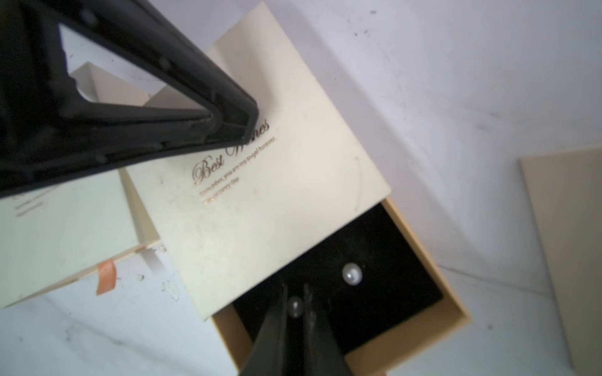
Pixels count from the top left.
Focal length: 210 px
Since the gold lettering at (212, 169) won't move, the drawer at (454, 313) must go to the left in the image to meet it.
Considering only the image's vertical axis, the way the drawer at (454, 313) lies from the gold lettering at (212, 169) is down.
